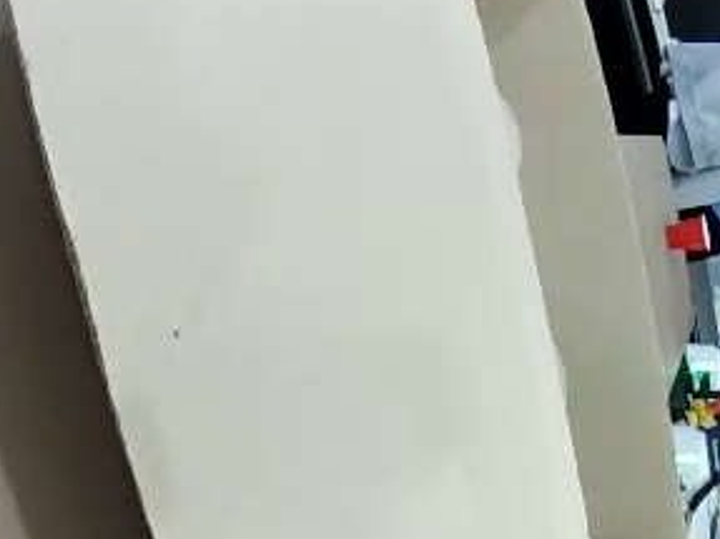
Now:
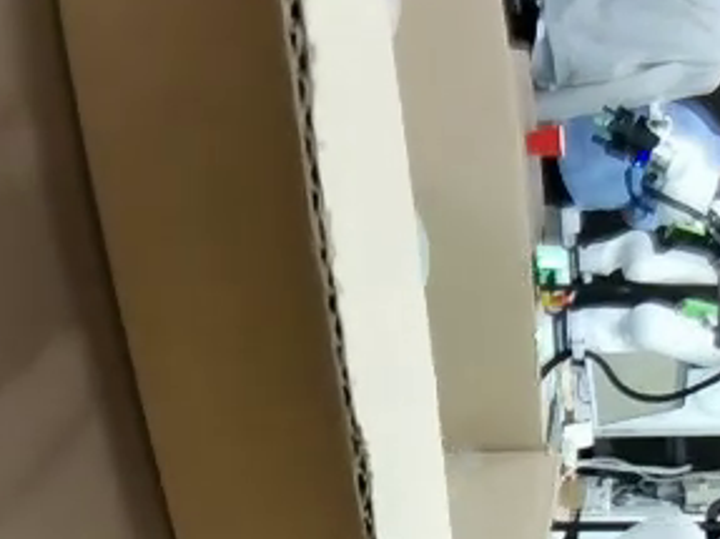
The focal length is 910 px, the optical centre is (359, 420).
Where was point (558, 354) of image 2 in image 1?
[715, 475]
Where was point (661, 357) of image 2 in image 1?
out of view
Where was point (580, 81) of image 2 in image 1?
out of view
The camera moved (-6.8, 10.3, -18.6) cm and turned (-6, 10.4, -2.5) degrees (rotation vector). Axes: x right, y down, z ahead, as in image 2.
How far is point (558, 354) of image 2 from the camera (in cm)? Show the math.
In image 1: (715, 475)
Lens distortion: too large to triangulate
Estimated depth: about 225.7 cm
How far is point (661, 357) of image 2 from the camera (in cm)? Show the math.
In image 1: out of view, so can't triangulate
Estimated depth: about 230.3 cm
